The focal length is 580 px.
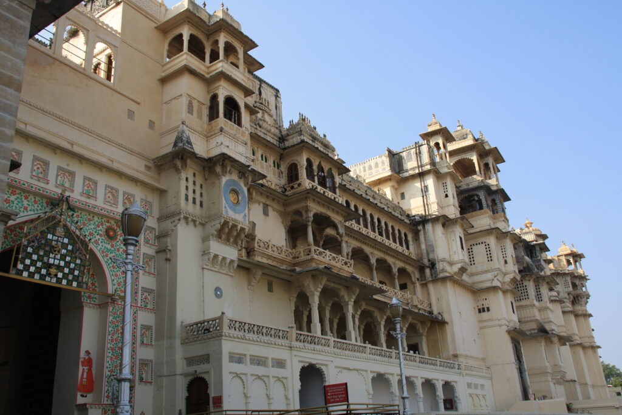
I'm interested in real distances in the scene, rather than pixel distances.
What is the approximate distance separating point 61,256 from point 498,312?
1272 inches

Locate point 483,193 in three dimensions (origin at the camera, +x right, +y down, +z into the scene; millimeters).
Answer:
(13883, -1122, 46625)

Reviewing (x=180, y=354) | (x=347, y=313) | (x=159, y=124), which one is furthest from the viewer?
(x=347, y=313)

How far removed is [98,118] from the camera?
67.2 ft

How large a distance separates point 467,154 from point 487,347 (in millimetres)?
17262

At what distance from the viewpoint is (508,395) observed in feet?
126

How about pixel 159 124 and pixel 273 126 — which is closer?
pixel 159 124

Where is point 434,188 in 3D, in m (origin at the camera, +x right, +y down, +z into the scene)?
(8.93, -1.36, 41.91)

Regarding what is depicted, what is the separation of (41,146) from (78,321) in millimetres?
5611

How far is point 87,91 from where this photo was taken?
20.4 m

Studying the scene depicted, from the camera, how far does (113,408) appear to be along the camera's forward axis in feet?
57.9

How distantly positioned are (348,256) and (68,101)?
1731cm

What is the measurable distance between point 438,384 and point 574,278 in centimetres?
4272

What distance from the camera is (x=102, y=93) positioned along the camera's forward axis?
21.0m

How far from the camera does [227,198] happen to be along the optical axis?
22.5 meters

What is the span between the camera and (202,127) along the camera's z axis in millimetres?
23641

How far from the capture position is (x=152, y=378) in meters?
19.3

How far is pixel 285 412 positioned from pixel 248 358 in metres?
3.20

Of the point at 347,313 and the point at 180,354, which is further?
the point at 347,313

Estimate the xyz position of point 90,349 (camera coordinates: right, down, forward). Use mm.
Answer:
(-6901, 4424, 18141)

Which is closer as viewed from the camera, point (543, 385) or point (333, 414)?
point (333, 414)

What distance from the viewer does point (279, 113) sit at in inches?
1298

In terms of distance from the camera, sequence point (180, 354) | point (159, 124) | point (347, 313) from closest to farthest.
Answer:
1. point (180, 354)
2. point (159, 124)
3. point (347, 313)
